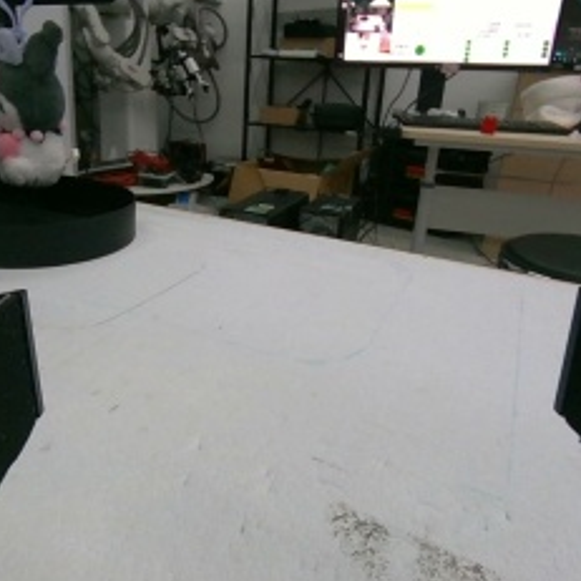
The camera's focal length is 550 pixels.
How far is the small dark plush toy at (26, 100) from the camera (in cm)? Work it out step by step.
True size ≈ 10.1 cm
Opposite edges: (22, 51), (33, 183)
Apparent size = sqrt((33 - 22)^2 + (183 - 51)^2) = 132 px
Depth = focal length * true size / apparent size = 550 * 10.1 / 132 = 42.1 cm
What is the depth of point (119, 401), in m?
0.229
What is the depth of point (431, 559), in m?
0.161
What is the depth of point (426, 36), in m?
1.561
